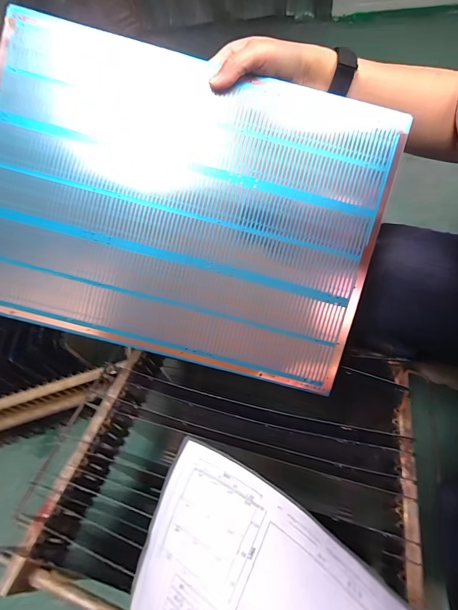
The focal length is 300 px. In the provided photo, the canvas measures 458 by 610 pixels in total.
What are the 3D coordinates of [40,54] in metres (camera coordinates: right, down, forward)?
(-0.186, -0.253, 0.268)

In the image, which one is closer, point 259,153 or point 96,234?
point 259,153

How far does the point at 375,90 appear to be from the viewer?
277mm

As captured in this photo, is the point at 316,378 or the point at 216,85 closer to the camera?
the point at 216,85

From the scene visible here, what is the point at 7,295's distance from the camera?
32.5 centimetres

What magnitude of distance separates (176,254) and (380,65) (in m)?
0.302

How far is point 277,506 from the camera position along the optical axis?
10.32 inches

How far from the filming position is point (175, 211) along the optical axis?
0.961 feet

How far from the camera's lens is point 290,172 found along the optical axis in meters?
0.277

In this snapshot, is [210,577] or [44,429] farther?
[44,429]

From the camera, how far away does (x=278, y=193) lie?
28.4cm

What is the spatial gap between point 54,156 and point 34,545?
45.1cm

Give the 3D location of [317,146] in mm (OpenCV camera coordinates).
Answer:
(89, -163, 270)

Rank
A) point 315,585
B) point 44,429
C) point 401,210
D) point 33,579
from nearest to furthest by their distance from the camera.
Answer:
point 315,585, point 33,579, point 44,429, point 401,210

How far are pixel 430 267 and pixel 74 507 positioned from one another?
577 millimetres

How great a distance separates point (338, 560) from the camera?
0.819 feet

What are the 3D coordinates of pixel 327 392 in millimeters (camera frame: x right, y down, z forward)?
(106, 83, 326)

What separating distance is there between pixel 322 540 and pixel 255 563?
0.184ft

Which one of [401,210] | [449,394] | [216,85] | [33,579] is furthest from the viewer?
[401,210]

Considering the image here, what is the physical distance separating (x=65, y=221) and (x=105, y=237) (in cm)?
4.4

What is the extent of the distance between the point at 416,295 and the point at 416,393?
32.5cm

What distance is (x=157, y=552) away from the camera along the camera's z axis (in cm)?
27.2

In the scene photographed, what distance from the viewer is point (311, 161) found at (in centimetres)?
27.3
